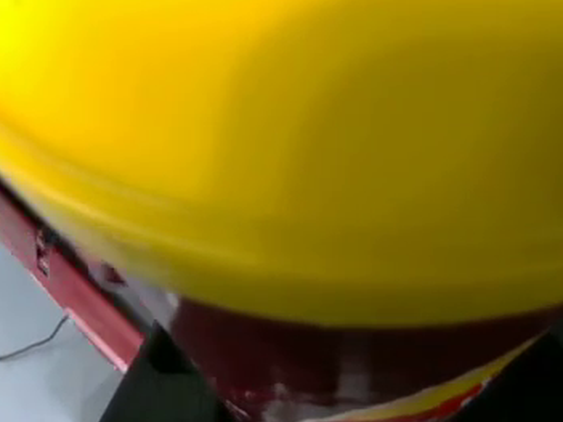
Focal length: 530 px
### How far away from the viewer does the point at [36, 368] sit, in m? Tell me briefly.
The depth of the point at [36, 368] is 1.250 m.

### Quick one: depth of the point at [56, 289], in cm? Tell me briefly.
Measured from the camera, the point at [56, 289] is 37.3 cm away.

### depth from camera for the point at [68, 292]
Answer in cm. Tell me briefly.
The depth of the point at [68, 292] is 36.4 cm.

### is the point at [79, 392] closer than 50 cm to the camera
No.

